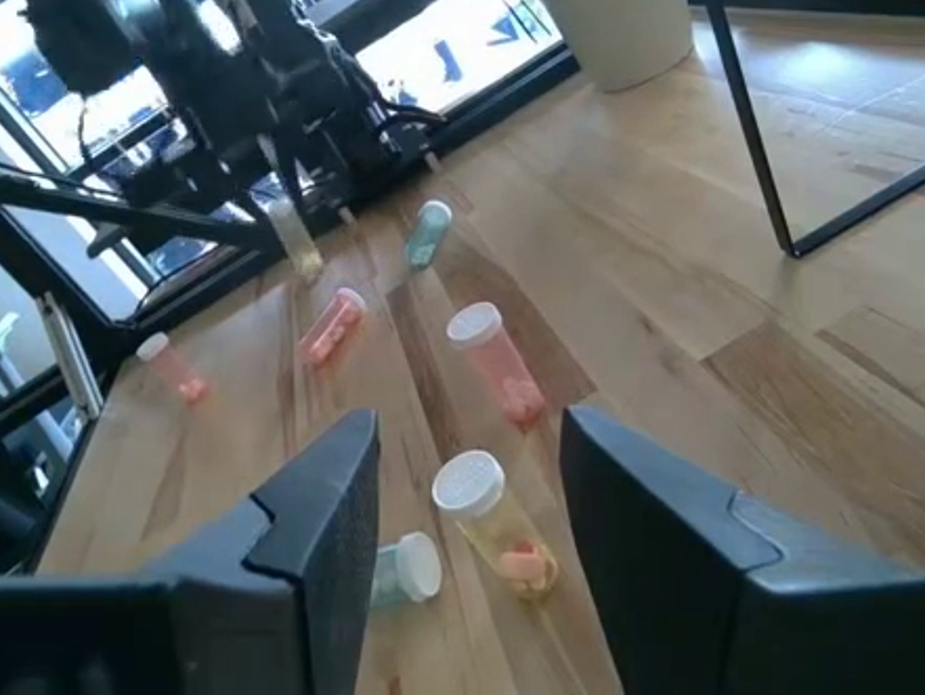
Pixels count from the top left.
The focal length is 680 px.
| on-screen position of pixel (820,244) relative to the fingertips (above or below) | Above |
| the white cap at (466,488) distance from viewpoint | 9.9 inches |
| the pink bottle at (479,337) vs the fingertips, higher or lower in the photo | Higher |
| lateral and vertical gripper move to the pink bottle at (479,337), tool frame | Right by 0.7 inches and down by 2.6 inches |
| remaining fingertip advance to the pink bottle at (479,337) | 8.0 inches |
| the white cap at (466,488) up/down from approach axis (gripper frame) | Down by 3.6 inches |
